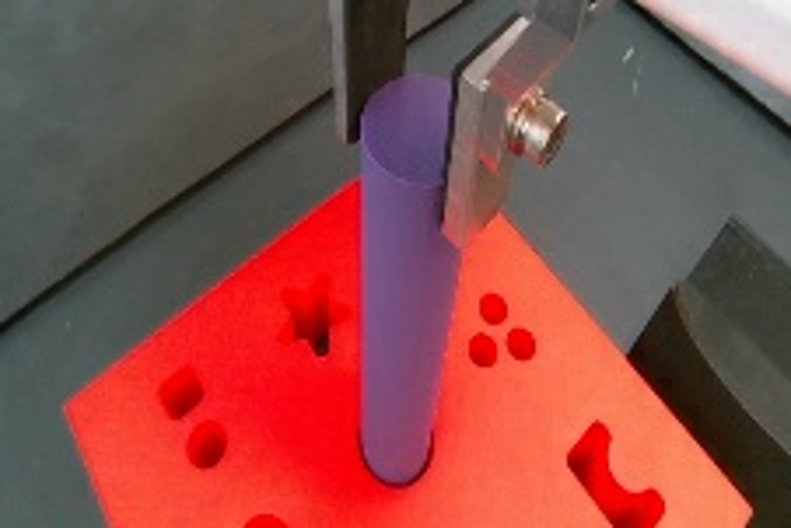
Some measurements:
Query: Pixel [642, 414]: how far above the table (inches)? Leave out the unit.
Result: 1.9
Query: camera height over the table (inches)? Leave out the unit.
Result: 11.6
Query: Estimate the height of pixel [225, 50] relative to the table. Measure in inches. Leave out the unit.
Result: 1.7
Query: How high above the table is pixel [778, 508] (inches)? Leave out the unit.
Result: 1.1
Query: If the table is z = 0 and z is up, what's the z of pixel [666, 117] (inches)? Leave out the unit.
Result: 0.0
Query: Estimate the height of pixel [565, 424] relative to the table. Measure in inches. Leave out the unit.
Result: 1.9
